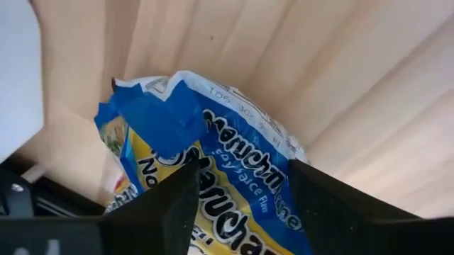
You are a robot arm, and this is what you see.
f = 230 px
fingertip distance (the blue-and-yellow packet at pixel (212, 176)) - 0.7 inches
